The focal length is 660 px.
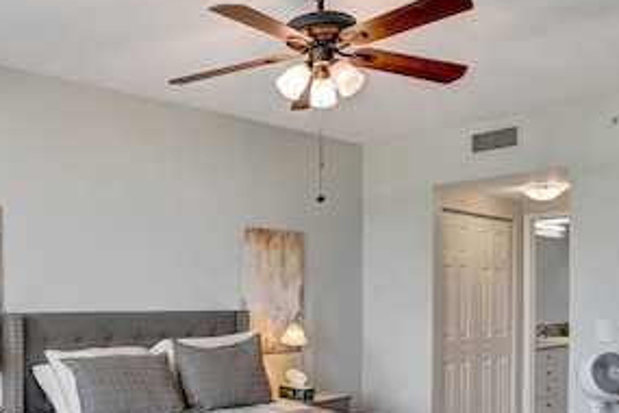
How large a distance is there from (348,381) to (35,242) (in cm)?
294

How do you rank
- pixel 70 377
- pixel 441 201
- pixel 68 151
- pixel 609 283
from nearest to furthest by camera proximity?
1. pixel 70 377
2. pixel 68 151
3. pixel 609 283
4. pixel 441 201

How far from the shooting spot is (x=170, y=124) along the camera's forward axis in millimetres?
4438

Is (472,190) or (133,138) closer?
(133,138)

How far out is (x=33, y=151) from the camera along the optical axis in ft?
12.2

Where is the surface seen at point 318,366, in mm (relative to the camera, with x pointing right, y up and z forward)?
(58, -1278, 5247)

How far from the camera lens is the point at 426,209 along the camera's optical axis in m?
5.47

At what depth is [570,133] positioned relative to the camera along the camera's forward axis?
190 inches

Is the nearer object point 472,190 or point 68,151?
point 68,151

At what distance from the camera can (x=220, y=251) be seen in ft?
15.2

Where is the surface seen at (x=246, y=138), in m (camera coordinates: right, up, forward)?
(-0.48, 0.48, 4.92)

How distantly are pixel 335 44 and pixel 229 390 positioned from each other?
2020 millimetres

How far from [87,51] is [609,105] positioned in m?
3.25

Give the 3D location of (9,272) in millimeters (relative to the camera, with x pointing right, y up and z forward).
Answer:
(-1697, -366, 3530)

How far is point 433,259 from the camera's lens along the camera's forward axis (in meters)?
5.41

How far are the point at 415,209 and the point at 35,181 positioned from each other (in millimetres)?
3020

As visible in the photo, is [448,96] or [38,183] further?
[448,96]

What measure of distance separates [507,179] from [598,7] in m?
2.00

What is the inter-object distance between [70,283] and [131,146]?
0.98m

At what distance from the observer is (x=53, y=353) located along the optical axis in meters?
3.40

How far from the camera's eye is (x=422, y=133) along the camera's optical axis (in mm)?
5533

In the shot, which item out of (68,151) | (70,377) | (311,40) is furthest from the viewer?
(68,151)

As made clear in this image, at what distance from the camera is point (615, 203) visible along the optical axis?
15.1 feet
